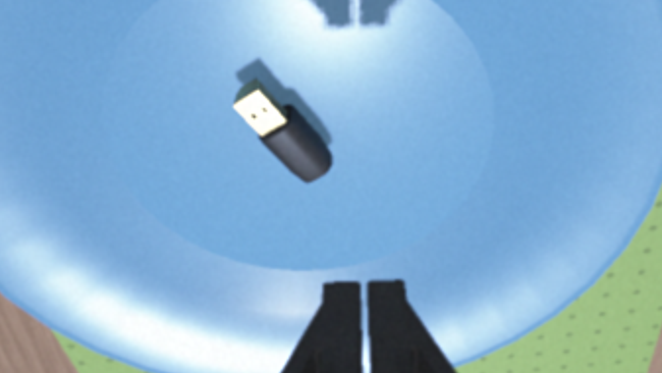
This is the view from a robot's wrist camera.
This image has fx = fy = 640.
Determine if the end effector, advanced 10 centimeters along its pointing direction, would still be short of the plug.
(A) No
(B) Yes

A

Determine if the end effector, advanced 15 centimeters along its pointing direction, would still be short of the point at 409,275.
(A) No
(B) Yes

A

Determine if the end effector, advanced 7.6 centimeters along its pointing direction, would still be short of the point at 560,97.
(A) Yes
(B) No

B

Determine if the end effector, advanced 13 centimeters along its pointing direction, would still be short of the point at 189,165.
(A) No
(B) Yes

A

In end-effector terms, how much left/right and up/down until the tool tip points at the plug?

left by 2.0 centimeters, then up by 0.7 centimeters

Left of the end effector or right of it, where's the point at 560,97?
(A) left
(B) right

B

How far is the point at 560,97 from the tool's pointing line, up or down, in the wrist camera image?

up by 1.3 centimeters

